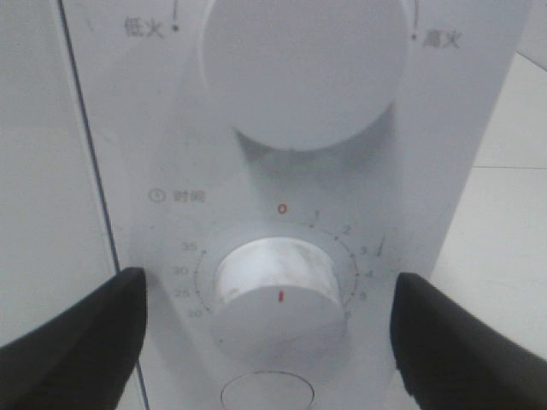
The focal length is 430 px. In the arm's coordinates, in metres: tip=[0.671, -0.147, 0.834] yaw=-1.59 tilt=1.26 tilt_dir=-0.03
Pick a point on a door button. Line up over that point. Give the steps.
Door button: pixel (267, 395)
Spot straight below the gripper: (274, 300)
Gap right in the picture ≈ 0.002 m
Gap up in the picture ≈ 0.002 m
Picture right, in the arm's axes = (cos(yaw), sin(yaw)) = (cos(-1.59), sin(-1.59)) = (-0.019, -1.000)
Picture up, in the arm's axes = (-sin(yaw), cos(yaw)) = (1.000, -0.019)
Move = gap right × picture right + gap up × picture up = 0.002 × (-0.019, -1.000) + 0.002 × (1.000, -0.019) = (0.002, -0.002) m
Target = tip + move = (0.671, -0.147) + (0.002, -0.002) = (0.673, -0.149) m
Length of the move = √(0.002² + (-0.002)²) = 0.003 m
Lined up before moving (within 0.02 m)? 0.003 < 0.02, so yes
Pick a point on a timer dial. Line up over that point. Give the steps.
Timer dial: pixel (273, 295)
Spot straight below the gripper: (274, 300)
Gap right in the picture ≈ -0.001 m
Gap up in the picture ≈ -0.007 m
Picture right, in the arm's axes = (cos(yaw), sin(yaw)) = (cos(-1.59), sin(-1.59)) = (-0.019, -1.000)
Picture up, in the arm's axes = (-sin(yaw), cos(yaw)) = (1.000, -0.019)
Move = gap right × picture right + gap up × picture up = -0.001 × (-0.019, -1.000) + (-0.007) × (1.000, -0.019) = (-0.007, 0.001) m
Target = tip + move = (0.671, -0.147) + (-0.007, 0.001) = (0.664, -0.146) m
Length of the move = √((-0.007)² + 0.001²) = 0.007 m
Lined up before moving (within 0.02 m)? 0.007 < 0.02, so yes
